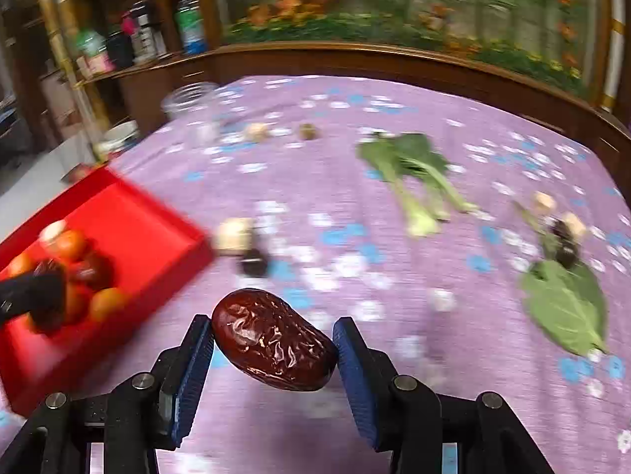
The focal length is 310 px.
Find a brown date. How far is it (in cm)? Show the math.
Position in the image: (260, 334)
Endpoints: (246, 373), (297, 313)
Apparent span = √((297 − 246)² + (373 − 313)²) = 79 px
Real span ≈ 2.9 cm
Depth = focal length × real span / apparent span = 310 × 2.9 / 79 = 11.4 cm
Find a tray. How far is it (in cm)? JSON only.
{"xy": [157, 251], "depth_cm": 29.1}
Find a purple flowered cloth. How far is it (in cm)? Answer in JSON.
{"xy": [276, 466], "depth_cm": 15.0}
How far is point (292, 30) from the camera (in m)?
1.10
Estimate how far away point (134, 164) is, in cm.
43.1
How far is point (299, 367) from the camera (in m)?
0.10
